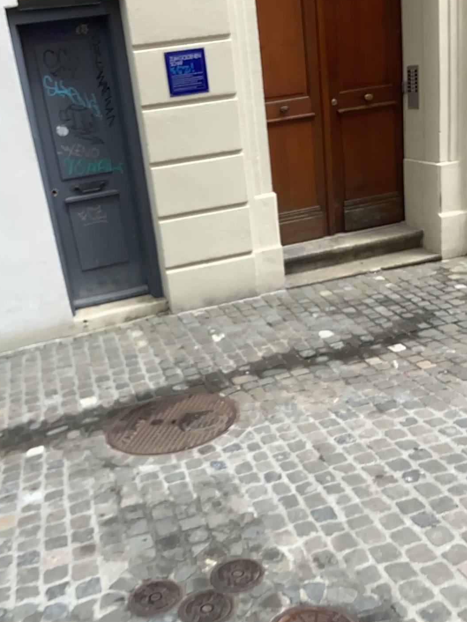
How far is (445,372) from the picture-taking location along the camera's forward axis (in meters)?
3.83

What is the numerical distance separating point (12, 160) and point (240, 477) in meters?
2.75

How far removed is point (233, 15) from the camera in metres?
4.91

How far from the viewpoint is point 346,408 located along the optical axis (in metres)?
3.57

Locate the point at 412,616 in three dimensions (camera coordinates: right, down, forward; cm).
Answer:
(54, 92, 213)

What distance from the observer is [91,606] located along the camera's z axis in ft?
7.82

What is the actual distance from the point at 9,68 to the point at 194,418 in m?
2.52

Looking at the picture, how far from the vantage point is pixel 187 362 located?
446 cm

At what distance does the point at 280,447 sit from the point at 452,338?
154cm

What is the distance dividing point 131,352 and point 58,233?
1.01 meters

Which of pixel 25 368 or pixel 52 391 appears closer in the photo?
pixel 52 391

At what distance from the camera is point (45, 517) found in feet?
9.81

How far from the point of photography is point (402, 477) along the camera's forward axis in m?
2.88

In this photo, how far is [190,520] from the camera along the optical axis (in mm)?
2808

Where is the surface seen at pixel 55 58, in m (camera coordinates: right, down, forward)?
(-1.18, -1.68, 4.75)

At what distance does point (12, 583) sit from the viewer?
258 centimetres

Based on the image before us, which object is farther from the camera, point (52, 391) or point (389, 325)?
point (389, 325)

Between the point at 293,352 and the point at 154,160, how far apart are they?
65.7 inches

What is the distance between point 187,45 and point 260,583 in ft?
12.0

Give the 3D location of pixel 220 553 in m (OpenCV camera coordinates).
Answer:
(-0.05, 0.89, 2.57)
